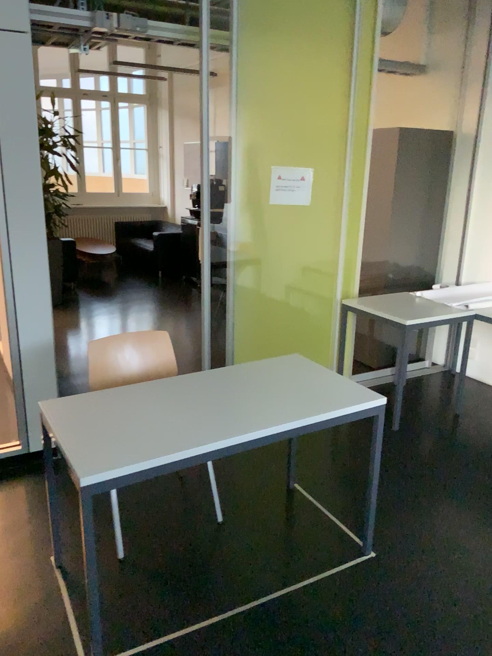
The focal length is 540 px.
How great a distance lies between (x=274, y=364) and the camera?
250cm

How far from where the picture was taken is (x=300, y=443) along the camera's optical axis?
329 cm

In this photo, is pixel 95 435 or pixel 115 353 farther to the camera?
pixel 115 353

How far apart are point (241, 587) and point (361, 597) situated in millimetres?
466

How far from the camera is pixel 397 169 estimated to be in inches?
162

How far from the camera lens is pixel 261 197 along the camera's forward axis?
338 cm

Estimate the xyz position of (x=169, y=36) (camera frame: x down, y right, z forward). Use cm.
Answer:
(-173, -46, 330)

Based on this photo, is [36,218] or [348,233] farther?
[348,233]

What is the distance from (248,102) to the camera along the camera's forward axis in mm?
3170

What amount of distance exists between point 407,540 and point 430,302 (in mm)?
1840

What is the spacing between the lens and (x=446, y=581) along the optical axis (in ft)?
7.15

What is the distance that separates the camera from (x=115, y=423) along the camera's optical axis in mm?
1890

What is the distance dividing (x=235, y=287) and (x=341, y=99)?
1.36 meters

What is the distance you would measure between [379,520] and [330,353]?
155 cm

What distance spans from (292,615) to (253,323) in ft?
6.26

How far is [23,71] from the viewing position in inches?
100

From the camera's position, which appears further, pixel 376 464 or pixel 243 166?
pixel 243 166

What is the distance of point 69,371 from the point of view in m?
4.36

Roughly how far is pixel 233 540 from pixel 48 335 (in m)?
1.44

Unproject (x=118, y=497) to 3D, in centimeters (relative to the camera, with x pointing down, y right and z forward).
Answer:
(86, -62, 264)

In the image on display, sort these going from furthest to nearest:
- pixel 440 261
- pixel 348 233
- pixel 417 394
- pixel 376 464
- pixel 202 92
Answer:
1. pixel 440 261
2. pixel 417 394
3. pixel 348 233
4. pixel 202 92
5. pixel 376 464

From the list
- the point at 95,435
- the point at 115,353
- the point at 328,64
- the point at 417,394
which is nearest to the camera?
the point at 95,435

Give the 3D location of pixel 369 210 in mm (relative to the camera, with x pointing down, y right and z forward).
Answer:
(-868, 973, 4273)
